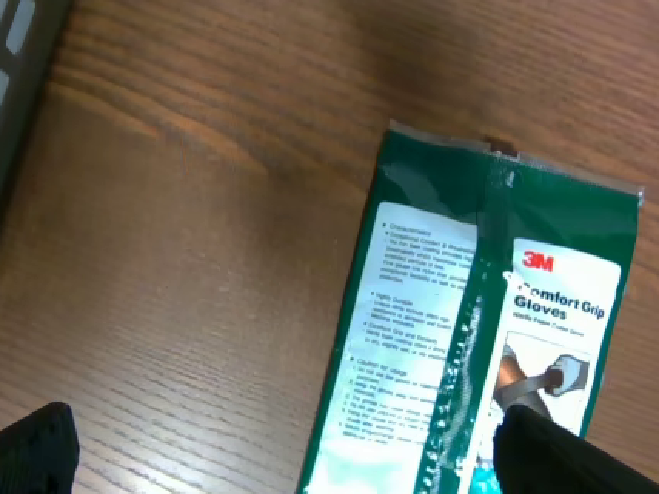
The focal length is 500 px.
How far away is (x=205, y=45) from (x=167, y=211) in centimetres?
9.3

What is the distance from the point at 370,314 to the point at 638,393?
0.147 meters

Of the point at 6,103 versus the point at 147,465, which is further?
the point at 147,465

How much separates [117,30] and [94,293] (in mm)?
142

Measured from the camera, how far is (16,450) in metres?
0.071

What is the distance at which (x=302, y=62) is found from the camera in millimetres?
271

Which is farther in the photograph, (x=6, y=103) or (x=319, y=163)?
(x=319, y=163)

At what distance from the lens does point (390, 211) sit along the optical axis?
10.12 inches

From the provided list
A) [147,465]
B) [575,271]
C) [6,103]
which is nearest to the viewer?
[6,103]

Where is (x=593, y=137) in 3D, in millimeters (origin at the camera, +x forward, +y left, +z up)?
(285, -142, 59)

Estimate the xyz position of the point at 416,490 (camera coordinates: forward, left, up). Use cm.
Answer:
(24.1, -4.1, -11.7)

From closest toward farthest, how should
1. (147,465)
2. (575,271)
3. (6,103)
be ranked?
(6,103) < (147,465) < (575,271)

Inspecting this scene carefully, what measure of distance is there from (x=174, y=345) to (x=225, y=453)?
0.195 feet

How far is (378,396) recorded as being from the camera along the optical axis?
0.803ft

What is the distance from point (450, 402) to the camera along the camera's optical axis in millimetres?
246

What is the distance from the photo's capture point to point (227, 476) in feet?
0.797

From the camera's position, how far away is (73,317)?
0.795 feet

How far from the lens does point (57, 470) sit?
0.280 ft

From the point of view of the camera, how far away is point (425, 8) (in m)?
0.283

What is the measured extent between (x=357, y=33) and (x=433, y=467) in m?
0.227

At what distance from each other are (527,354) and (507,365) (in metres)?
0.011

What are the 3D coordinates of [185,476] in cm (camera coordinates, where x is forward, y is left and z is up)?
(24.1, 7.2, -11.4)

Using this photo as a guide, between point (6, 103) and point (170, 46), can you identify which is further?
point (170, 46)
